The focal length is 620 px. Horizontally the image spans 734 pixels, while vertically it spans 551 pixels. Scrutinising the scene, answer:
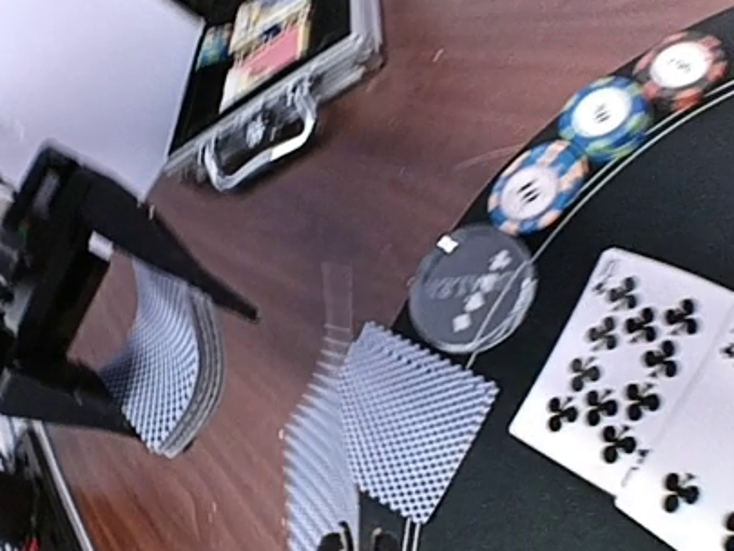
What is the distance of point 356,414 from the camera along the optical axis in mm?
289

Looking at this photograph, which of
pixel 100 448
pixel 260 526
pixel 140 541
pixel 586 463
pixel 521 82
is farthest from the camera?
pixel 100 448

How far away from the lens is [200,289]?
221mm

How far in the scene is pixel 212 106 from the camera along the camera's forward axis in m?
0.500

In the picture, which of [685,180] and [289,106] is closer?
[685,180]

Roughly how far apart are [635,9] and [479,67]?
0.100 metres

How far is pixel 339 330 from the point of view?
1.061ft

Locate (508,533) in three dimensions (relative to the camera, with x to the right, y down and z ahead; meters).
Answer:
(0.054, 0.099, 0.218)

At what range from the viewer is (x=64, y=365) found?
24.0 cm

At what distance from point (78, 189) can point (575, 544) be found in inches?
8.73

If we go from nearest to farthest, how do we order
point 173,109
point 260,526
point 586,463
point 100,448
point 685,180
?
point 586,463 → point 685,180 → point 260,526 → point 100,448 → point 173,109

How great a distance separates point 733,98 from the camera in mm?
231

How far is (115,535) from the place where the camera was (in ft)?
1.202

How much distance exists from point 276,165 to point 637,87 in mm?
264

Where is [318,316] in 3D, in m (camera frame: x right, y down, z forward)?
(-0.027, 0.023, 0.340)

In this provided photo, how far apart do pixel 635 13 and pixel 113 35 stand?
0.487 m

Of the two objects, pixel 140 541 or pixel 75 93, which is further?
pixel 75 93

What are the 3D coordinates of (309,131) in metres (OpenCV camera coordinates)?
(-0.039, -0.098, 0.409)

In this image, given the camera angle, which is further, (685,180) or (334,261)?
(334,261)

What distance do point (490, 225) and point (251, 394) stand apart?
166 mm

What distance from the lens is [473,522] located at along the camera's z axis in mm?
228

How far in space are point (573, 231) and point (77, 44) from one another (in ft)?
1.661

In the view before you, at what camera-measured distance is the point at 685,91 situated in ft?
0.780
